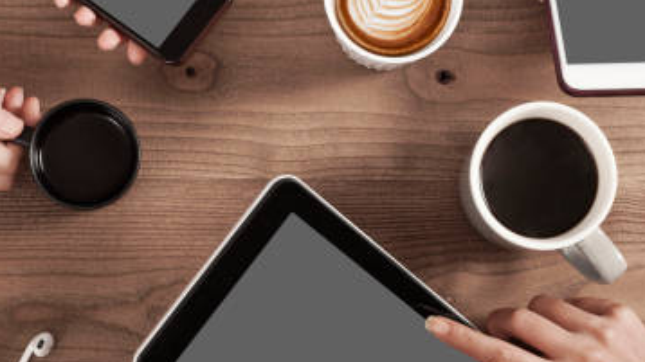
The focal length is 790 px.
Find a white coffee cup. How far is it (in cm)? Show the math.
Location: (582, 233)
Edges: (492, 121), (618, 276)
Apparent span = √((618 − 492)² + (276 − 121)²) = 200 px
True span ≈ 11.7 cm
Depth = focal length × true span / apparent span = 790 × 11.7 / 200 = 46.2 cm
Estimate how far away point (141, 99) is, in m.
0.53
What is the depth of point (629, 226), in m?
0.53
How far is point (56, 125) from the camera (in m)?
0.51
